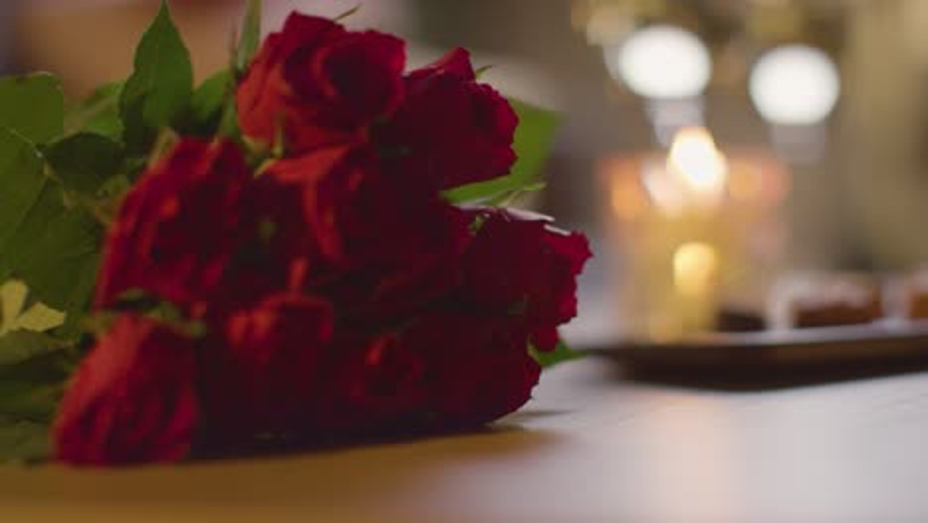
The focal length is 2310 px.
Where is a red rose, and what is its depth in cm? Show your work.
Pixel: (373, 230)
Endpoints: (288, 159), (443, 292)
Size in the image = √((443 − 288)² + (292 − 159)²) = 204 px
Real size ≈ 6.4 cm
Distance = focal length × real size ÷ size in the image = 2310 × 6.4 ÷ 204 = 72.5 cm
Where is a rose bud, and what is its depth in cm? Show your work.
Pixel: (320, 84)
Endpoints: (238, 107), (405, 58)
Size in the image = √((405 − 238)² + (107 − 58)²) = 174 px
Real size ≈ 5.5 cm
Distance = focal length × real size ÷ size in the image = 2310 × 5.5 ÷ 174 = 73.0 cm
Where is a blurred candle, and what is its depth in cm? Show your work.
Pixel: (691, 232)
Endpoints: (639, 335), (730, 153)
Size in the image = √((730 − 639)² + (335 − 153)²) = 203 px
Real size ≈ 11.7 cm
Distance = focal length × real size ÷ size in the image = 2310 × 11.7 ÷ 203 = 133.1 cm
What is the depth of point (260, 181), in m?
0.719
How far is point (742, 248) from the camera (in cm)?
133.5
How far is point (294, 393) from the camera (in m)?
0.727
